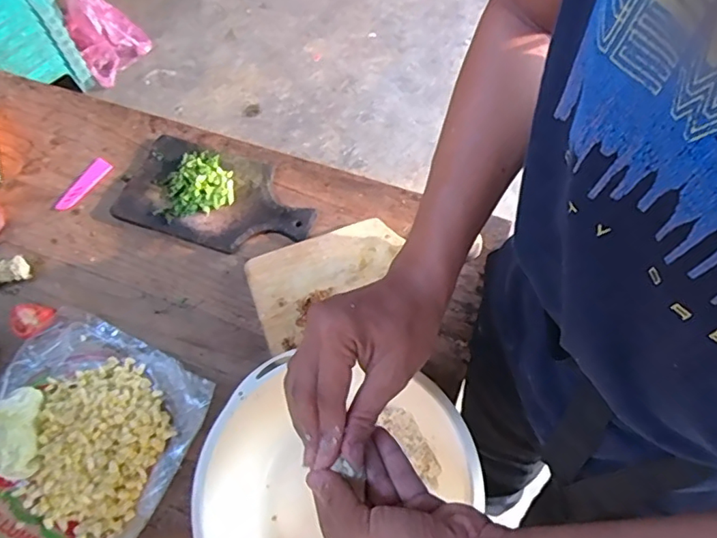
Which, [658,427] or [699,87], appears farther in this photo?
[658,427]

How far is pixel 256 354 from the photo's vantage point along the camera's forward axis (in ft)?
2.046

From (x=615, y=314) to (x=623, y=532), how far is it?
11.9 centimetres

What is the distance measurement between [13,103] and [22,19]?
1.051 meters

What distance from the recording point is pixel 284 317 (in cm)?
62.9

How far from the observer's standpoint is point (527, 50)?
38.8cm

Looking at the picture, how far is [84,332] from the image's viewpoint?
2.121 ft

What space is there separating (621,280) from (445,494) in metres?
0.330

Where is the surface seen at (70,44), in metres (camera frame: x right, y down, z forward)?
(-0.946, -0.737, 1.793)

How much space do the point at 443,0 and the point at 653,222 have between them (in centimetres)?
206.1

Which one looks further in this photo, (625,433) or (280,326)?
(280,326)

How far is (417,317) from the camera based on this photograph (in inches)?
14.52

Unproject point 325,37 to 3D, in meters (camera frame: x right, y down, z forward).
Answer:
(-0.121, -0.855, 2.002)

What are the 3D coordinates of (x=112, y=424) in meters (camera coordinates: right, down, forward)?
(-0.261, 0.164, 0.578)

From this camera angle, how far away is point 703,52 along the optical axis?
0.183 meters

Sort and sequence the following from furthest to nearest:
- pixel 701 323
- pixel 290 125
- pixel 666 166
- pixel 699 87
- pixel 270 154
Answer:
1. pixel 290 125
2. pixel 270 154
3. pixel 701 323
4. pixel 666 166
5. pixel 699 87

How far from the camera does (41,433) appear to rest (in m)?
0.579

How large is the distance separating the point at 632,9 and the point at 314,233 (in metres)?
0.518

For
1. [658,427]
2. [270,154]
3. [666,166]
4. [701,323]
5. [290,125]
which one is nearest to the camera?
[666,166]

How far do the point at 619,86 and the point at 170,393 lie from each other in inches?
21.28

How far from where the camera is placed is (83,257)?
70.3 centimetres

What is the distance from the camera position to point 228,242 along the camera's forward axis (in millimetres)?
688

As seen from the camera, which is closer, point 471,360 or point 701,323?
point 701,323
